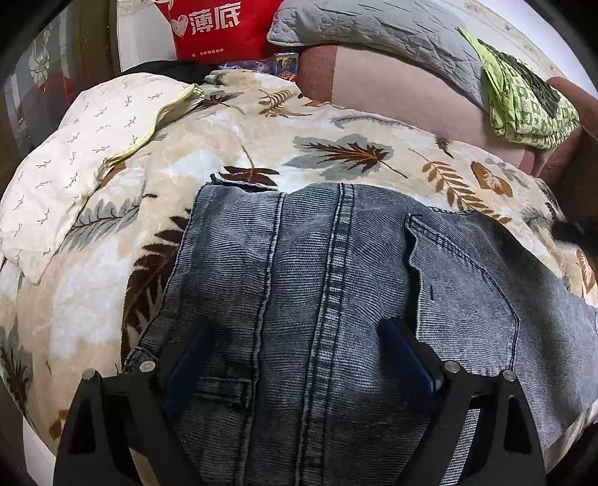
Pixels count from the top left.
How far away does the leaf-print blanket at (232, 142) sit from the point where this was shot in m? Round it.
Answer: 0.22
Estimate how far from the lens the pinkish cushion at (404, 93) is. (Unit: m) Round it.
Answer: 0.41
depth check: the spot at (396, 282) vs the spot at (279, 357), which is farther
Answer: spot at (396, 282)
